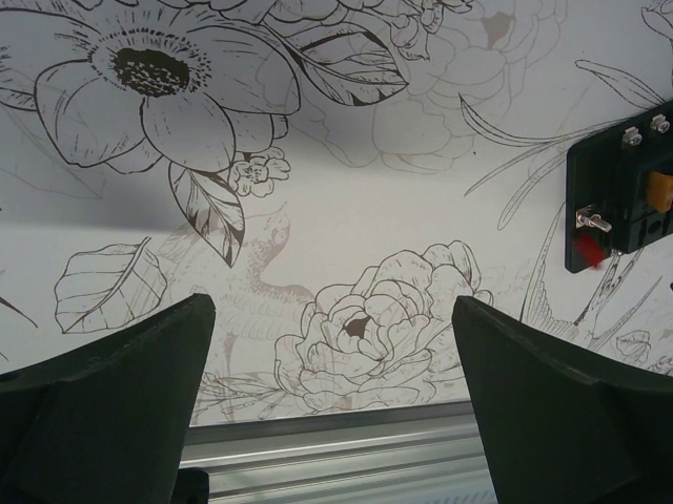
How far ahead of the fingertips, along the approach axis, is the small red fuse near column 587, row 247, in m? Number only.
0.070
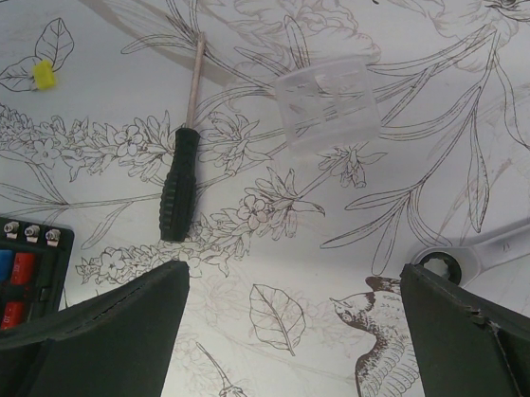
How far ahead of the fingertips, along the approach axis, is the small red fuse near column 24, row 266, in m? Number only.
0.045
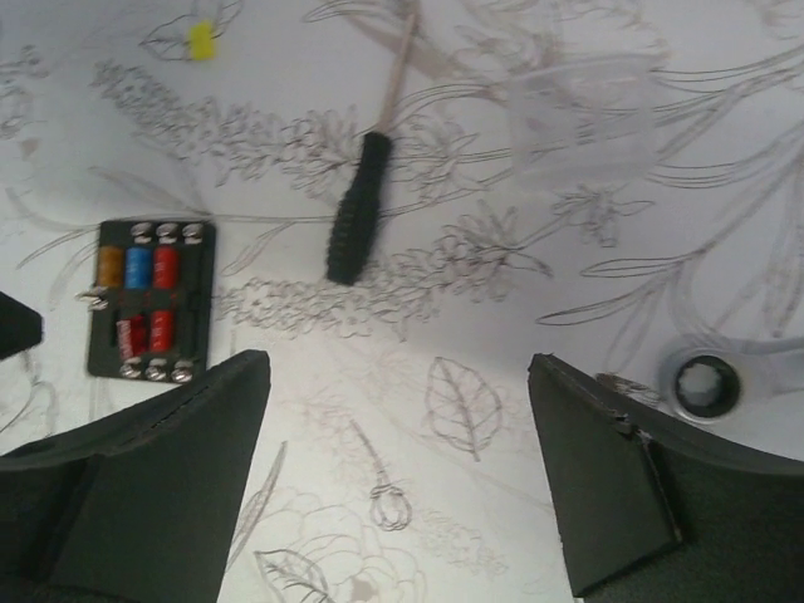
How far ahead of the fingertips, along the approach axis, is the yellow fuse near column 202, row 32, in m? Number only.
0.205
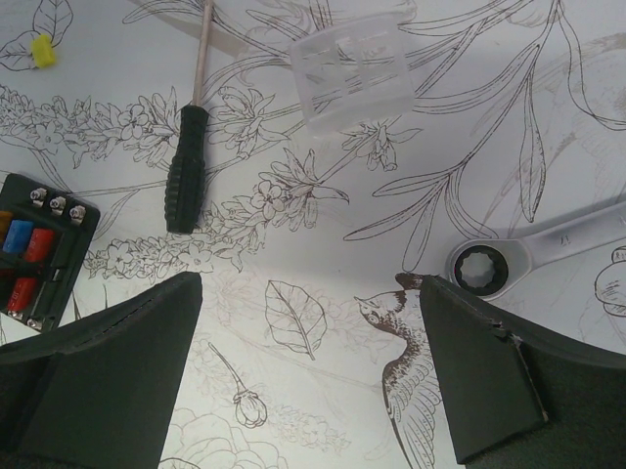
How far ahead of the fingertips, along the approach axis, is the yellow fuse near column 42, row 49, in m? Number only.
0.172
